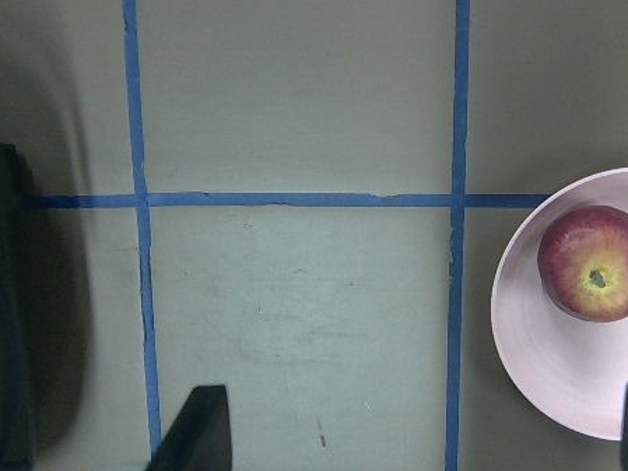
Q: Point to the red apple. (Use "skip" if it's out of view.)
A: (597, 264)
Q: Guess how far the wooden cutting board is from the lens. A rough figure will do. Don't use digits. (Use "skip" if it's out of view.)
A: skip
